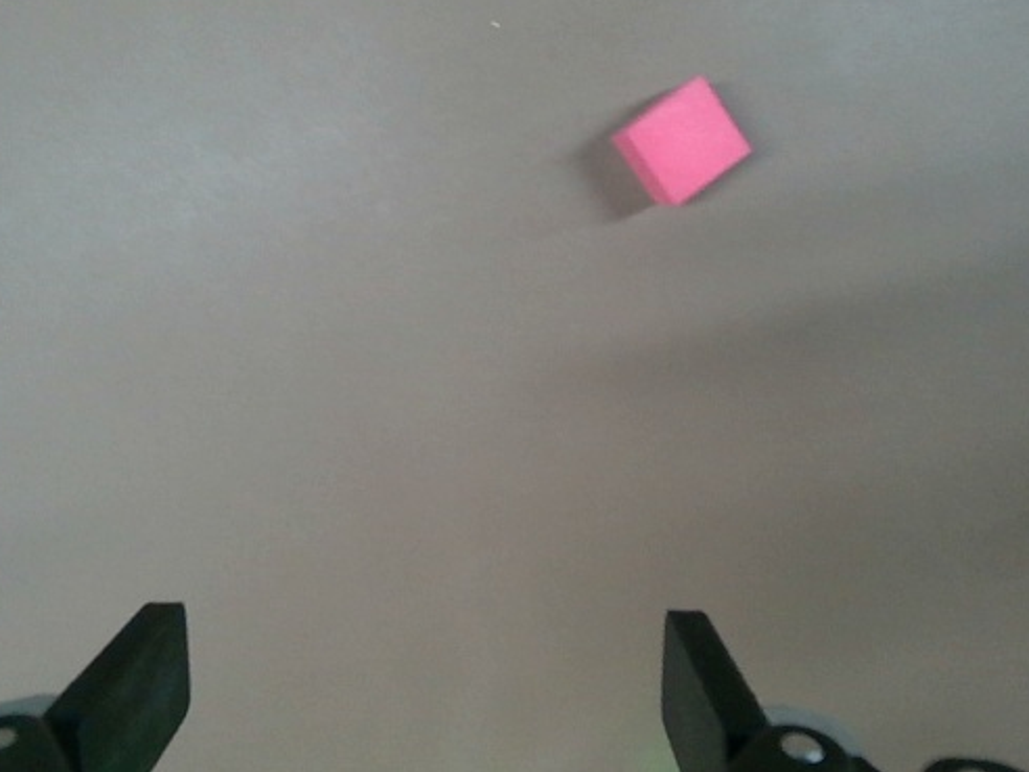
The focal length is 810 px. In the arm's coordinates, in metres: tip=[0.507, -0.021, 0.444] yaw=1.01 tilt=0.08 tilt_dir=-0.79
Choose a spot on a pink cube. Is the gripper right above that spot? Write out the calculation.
Pink cube: at (687, 141)
Spot straight below the gripper: (474, 334)
Gap right in the picture ≈ 0.141 m
Gap up in the picture ≈ 0.133 m
Picture right, in the arm's axes = (cos(yaw), sin(yaw)) = (cos(1.01), sin(1.01)) = (0.532, 0.847)
Picture up, in the arm's axes = (-sin(yaw), cos(yaw)) = (-0.847, 0.532)
Move = gap right × picture right + gap up × picture up = 0.141 × (0.532, 0.847) + 0.133 × (-0.847, 0.532) = (-0.038, 0.190) m
Target = tip + move = (0.507, -0.021) + (-0.038, 0.190) = (0.469, 0.169) m
Distance to move = √((-0.038)² + 0.190²) = 0.194 m
Lined up (within 0.02 m)? 0.194 ≥ 0.02, so no
